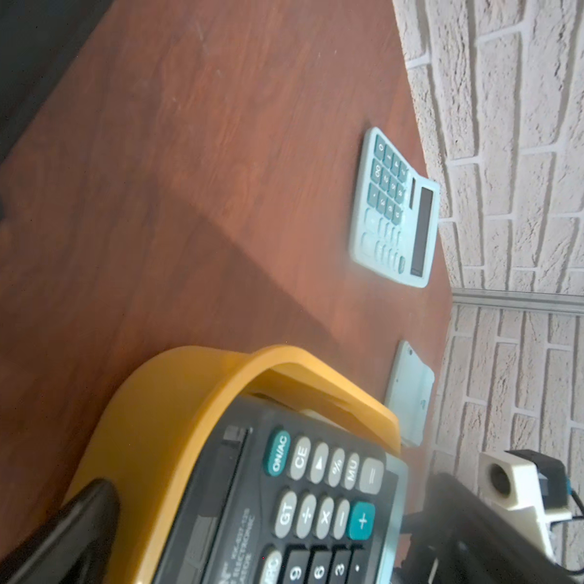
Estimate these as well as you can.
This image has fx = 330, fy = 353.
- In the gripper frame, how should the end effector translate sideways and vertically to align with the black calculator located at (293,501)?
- right 0.8 centimetres / down 4.2 centimetres
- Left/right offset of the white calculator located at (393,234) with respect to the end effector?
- right 12.4 centimetres
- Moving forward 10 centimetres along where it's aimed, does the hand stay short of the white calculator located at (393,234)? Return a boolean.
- true
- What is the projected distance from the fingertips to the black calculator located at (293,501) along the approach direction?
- 2.3 centimetres
